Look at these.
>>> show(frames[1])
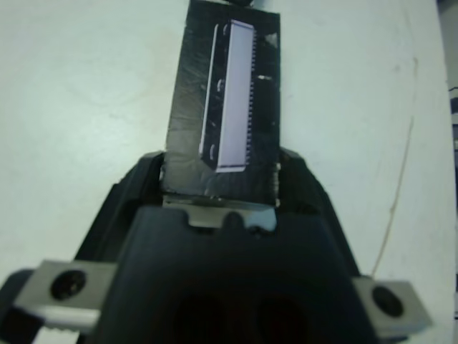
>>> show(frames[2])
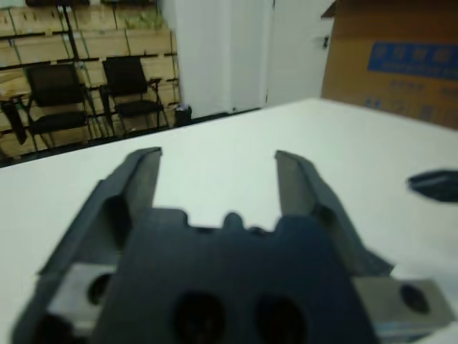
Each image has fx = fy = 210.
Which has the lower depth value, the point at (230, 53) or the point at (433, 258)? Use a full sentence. Of the point at (230, 53) and the point at (433, 258), the one in front from the camera's view is the point at (433, 258).
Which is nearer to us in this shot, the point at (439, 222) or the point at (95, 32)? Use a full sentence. Looking at the point at (439, 222) and the point at (95, 32), the camera sits closer to the point at (439, 222).
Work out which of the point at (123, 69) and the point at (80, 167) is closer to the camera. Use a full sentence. In this photo, of the point at (123, 69) and the point at (80, 167), the one closer to the camera is the point at (80, 167).
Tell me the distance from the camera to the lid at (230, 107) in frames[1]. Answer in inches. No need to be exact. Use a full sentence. The camera is separated from the lid at (230, 107) in frames[1] by 4 inches.
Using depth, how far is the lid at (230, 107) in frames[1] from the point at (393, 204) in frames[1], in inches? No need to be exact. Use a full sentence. The point at (393, 204) in frames[1] lies at a distance from the lid at (230, 107) in frames[1] of about 5 inches.
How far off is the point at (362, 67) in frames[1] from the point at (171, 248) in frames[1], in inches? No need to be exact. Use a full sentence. The vector from the point at (171, 248) in frames[1] to the point at (362, 67) in frames[1] has a length of 8 inches.
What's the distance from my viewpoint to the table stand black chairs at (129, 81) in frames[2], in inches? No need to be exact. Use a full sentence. Measured from the camera, the table stand black chairs at (129, 81) in frames[2] is 94 inches away.
